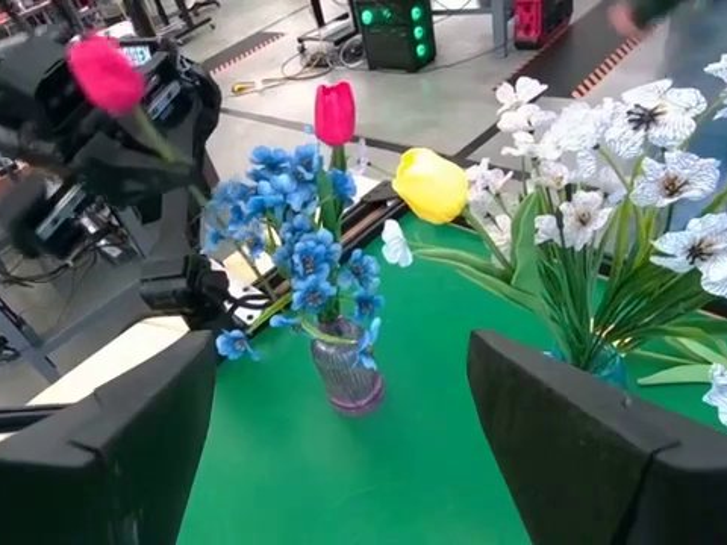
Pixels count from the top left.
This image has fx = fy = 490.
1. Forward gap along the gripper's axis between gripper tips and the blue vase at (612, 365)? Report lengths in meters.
0.220
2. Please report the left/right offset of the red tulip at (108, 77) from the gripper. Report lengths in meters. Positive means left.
0.127
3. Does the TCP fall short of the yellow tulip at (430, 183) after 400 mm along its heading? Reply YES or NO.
NO
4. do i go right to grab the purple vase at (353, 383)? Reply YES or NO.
YES
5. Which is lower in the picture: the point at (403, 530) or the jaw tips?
the point at (403, 530)
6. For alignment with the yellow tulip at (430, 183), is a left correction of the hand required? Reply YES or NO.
NO
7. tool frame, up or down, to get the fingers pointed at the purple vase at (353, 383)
down
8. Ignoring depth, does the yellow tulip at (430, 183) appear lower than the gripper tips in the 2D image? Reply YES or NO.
NO
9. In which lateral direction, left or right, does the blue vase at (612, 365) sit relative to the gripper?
right
